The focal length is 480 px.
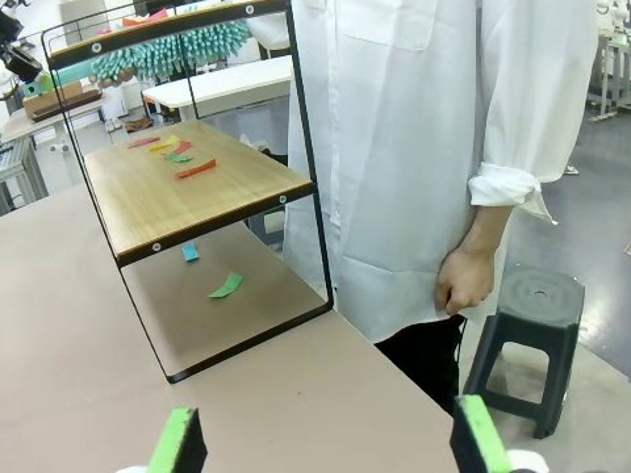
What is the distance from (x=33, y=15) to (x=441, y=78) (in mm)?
5813

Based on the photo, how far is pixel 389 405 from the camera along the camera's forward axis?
414mm

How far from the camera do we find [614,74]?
351.3cm

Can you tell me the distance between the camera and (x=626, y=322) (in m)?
1.512

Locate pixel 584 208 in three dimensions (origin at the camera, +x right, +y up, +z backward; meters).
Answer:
(1.455, 0.178, -2.283)

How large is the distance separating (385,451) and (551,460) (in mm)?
1039

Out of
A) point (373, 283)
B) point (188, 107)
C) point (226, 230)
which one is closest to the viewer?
point (373, 283)

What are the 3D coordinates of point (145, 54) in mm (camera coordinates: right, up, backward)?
(-138, 151, -352)

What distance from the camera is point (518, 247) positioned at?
2.046 meters

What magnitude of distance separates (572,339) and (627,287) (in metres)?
0.882

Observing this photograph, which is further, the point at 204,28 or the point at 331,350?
the point at 331,350

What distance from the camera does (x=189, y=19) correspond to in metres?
0.347

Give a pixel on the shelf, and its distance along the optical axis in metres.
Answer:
(204,172), 0.532 metres

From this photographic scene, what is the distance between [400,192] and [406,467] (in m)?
0.353

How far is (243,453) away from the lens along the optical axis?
38.3cm

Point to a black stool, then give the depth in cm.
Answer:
(538, 313), 113.2 cm

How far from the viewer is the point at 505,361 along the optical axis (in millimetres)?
1437

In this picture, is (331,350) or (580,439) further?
(580,439)

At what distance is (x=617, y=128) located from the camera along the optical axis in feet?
11.014
